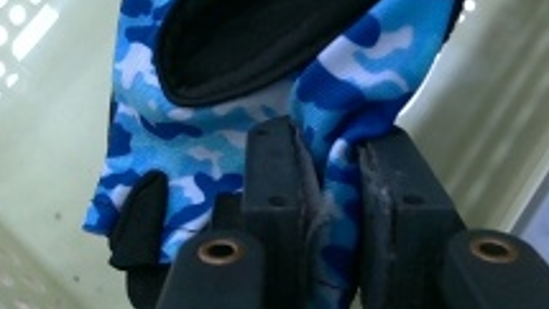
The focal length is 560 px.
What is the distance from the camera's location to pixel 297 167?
0.09 m

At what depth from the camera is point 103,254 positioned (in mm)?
198

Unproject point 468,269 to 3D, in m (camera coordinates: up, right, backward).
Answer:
(-0.013, 0.023, -0.066)

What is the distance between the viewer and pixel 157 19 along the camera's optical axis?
0.10m

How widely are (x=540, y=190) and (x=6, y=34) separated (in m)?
0.24

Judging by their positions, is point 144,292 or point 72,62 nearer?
point 144,292

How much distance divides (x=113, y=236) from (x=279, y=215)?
4.8cm

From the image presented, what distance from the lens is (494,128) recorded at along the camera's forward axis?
18.1 centimetres

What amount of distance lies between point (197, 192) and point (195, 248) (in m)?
0.04

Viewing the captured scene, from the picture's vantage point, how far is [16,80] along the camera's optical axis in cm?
24.0

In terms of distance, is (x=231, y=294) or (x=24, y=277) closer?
(x=231, y=294)

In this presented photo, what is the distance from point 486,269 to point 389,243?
0.01m

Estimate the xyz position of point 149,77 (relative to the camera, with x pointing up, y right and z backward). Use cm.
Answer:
(1.5, -2.4, -10.4)

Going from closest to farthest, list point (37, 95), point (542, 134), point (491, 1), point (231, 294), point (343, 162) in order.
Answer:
point (231, 294)
point (343, 162)
point (542, 134)
point (491, 1)
point (37, 95)

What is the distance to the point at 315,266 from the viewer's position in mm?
89

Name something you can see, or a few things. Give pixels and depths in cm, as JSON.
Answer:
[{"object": "blue camouflage fingerless glove", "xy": [300, 8], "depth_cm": 9.4}]

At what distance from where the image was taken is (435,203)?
7.4 cm

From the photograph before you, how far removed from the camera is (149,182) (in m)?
0.11
